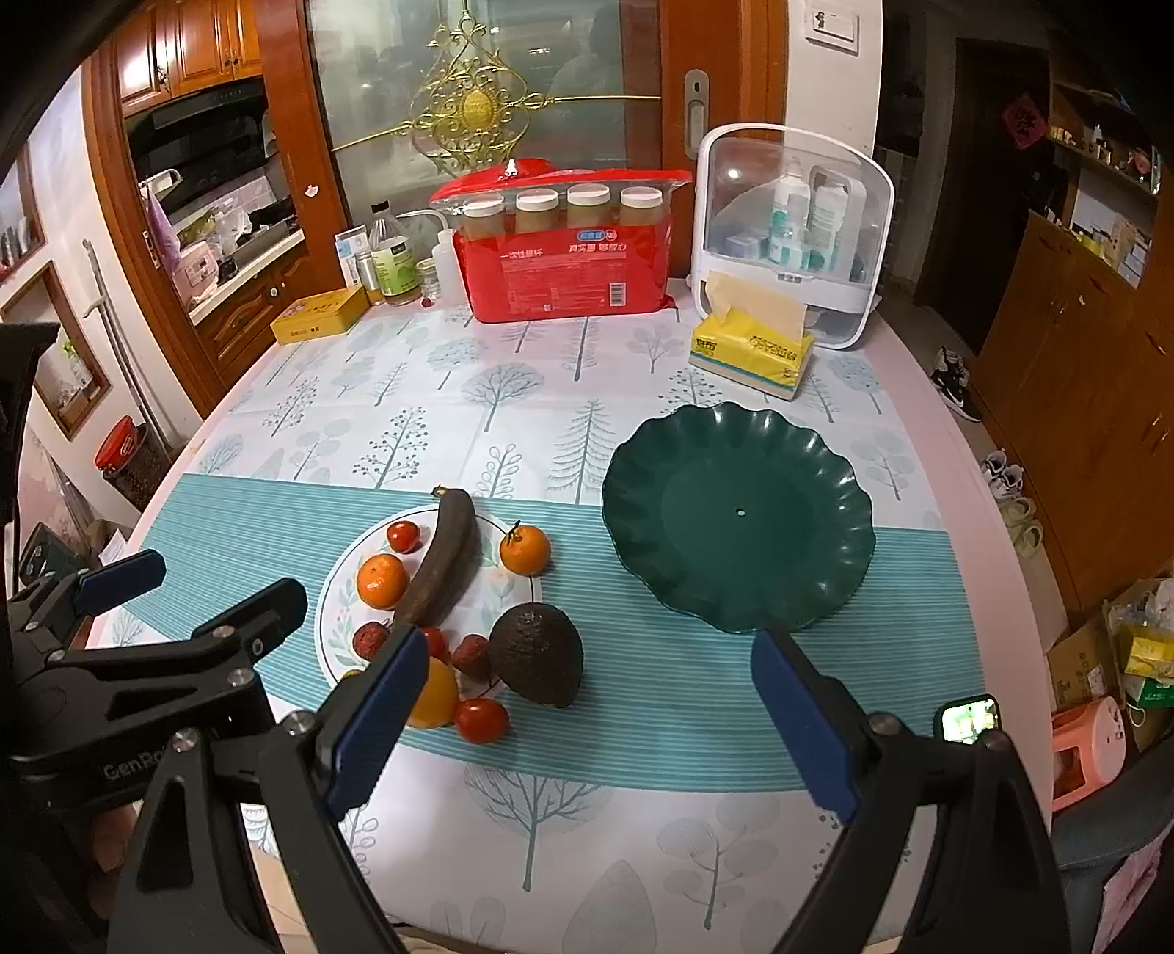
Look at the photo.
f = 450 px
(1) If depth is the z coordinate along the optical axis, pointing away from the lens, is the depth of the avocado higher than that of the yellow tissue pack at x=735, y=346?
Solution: No
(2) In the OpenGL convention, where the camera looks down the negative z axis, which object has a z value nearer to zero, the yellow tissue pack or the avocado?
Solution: The avocado
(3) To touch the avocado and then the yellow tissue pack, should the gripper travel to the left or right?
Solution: Right
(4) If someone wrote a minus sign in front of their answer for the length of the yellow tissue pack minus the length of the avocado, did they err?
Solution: Yes
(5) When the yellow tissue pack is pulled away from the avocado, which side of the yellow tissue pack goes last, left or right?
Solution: Left
